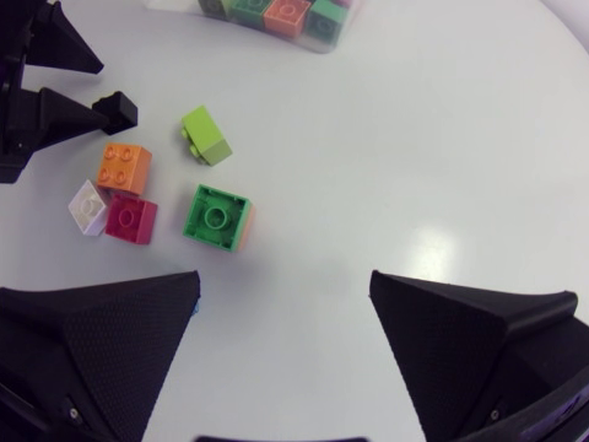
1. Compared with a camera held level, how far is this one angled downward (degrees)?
85
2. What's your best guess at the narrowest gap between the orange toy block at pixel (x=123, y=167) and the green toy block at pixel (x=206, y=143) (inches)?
1.1
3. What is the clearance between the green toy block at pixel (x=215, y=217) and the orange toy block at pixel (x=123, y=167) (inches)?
1.7
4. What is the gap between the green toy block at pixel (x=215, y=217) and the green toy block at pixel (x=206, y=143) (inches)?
0.8
